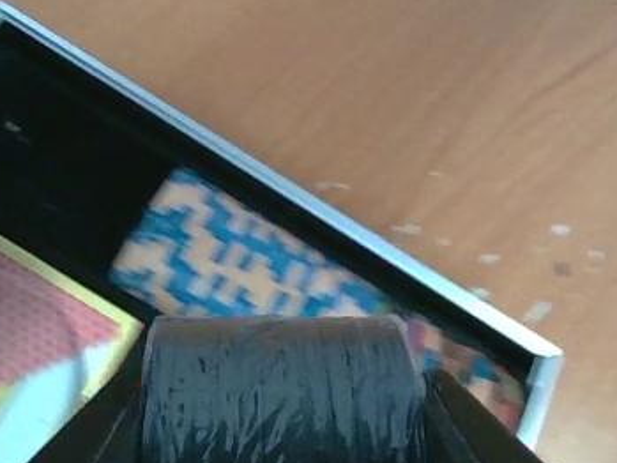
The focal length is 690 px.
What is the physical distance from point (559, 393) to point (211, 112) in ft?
0.529

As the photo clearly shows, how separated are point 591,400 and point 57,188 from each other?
20.2cm

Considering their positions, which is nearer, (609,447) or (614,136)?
(609,447)

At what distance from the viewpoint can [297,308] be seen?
191mm

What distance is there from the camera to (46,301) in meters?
0.183

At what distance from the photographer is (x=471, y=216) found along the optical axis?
0.264 meters

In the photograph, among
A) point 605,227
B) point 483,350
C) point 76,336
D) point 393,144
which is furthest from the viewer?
point 605,227

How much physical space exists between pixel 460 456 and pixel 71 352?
136mm

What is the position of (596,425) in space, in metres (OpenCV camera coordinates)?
(0.104, 0.070, 0.262)

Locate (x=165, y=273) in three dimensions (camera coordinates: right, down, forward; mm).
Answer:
(-39, 11, 186)

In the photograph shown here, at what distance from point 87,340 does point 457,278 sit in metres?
0.134

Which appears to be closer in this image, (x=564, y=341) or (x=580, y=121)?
(x=564, y=341)

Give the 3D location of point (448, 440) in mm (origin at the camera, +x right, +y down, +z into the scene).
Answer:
(14, 21, 74)

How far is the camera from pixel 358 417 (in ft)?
0.271

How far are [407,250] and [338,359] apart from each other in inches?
6.71

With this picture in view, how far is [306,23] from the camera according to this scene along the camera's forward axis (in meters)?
0.260

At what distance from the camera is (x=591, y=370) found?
0.873 feet

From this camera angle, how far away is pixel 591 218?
0.280 metres

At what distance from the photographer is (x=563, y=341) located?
0.265m

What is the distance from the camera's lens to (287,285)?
19.1cm

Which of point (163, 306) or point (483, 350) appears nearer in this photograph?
point (163, 306)

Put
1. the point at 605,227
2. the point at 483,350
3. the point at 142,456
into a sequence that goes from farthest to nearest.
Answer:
1. the point at 605,227
2. the point at 483,350
3. the point at 142,456
